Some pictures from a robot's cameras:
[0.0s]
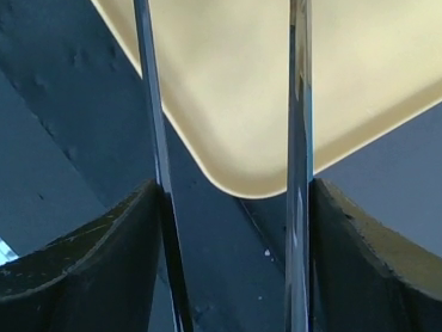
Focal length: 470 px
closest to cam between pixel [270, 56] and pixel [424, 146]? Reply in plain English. Pixel [270, 56], by the look of it.
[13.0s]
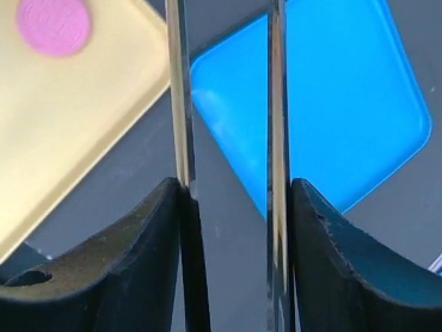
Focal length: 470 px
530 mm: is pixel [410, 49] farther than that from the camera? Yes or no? no
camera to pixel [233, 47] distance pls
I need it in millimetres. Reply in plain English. Estimated at 350 mm.
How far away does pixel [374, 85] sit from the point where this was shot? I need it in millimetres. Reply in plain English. 406 mm, roughly.
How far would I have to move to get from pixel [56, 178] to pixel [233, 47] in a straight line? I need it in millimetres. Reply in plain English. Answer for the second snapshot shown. My estimate is 158 mm.
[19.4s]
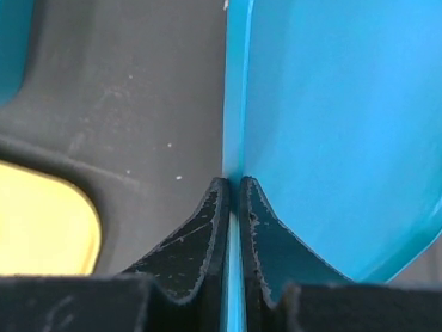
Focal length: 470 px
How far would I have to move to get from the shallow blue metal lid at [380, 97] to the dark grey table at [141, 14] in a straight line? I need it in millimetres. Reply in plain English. Close to 145 mm.
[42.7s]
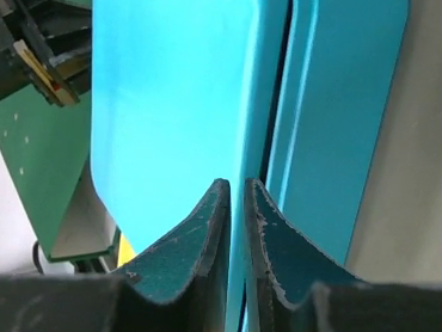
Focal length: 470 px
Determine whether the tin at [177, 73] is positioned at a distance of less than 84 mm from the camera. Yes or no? no
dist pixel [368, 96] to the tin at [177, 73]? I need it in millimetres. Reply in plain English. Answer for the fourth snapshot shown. Looks like 82 mm.
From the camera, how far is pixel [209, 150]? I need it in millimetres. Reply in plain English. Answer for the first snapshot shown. Close to 252 mm.
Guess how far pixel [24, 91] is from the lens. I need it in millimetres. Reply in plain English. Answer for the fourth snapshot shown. I'd say 547 mm.
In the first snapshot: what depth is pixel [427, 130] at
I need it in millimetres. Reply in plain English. 271 mm from the camera.
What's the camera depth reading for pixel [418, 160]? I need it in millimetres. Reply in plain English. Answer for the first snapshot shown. 279 mm.
